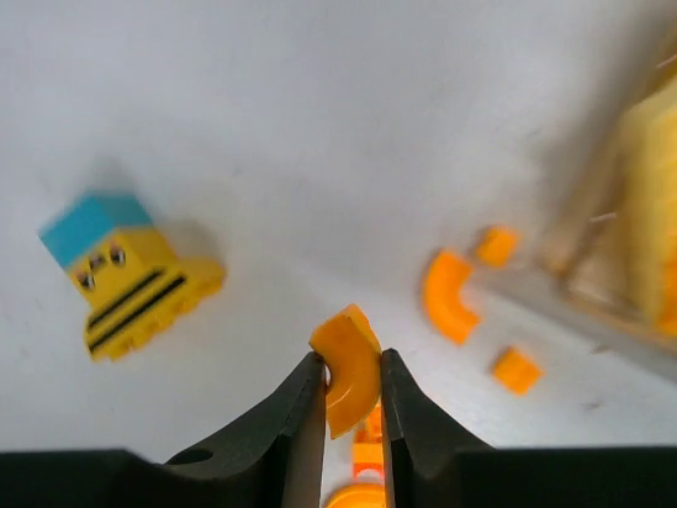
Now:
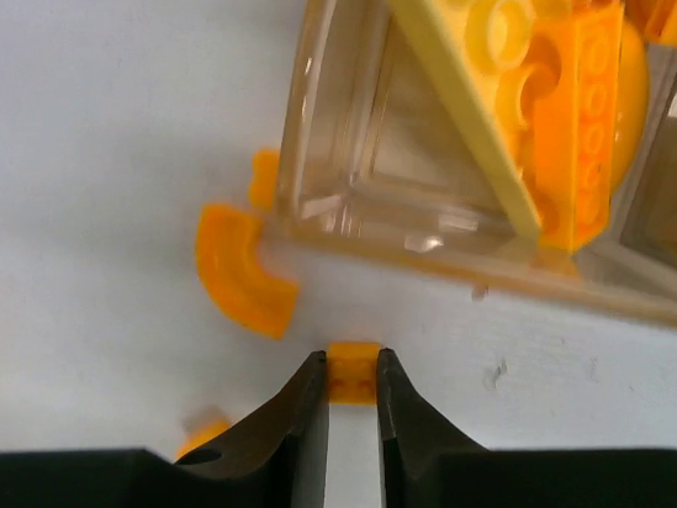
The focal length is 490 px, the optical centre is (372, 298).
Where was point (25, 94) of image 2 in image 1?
[341, 148]
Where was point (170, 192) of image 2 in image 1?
[415, 233]
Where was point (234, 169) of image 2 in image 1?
[463, 230]
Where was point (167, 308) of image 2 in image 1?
[383, 308]
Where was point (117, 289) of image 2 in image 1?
[354, 286]
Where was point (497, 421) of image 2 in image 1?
[586, 441]
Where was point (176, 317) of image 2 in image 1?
[388, 315]
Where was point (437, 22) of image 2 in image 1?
[662, 205]
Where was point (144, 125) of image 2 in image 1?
[413, 187]
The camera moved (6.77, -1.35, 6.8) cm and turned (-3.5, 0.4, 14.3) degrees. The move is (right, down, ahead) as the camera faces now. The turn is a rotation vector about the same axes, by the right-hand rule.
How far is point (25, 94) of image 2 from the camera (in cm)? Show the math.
In image 1: (341, 148)
Lens distortion: small
With the camera's turn undone = (341, 148) rotated by (3.5, -0.4, -14.3) degrees = (296, 128)
Parallax in x = 296 - 25 = 271 px
Pixels from centre = 296 - 372 = -76 px
Depth = (focal length * move right - pixels from centre * move ahead) / parallax = (490 * 6.77 - (-76) * 6.8) / 271 = (3317.3 - (-516.8)) / 271 = 3834.1 / 271 = 14.1 cm
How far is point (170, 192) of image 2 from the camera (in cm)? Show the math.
In image 1: (415, 233)
Lens distortion: small
With the camera's turn undone = (415, 233) rotated by (3.5, -0.4, -14.3) degrees = (391, 194)
Parallax in x = 391 - 170 = 221 px
Pixels from centre = 391 - 372 = 19 px
Depth = (focal length * move right - pixels from centre * move ahead) / parallax = (490 * 6.77 - 19 * 6.8) / 221 = (3317.3 - 129.2) / 221 = 3188.1 / 221 = 14.4 cm
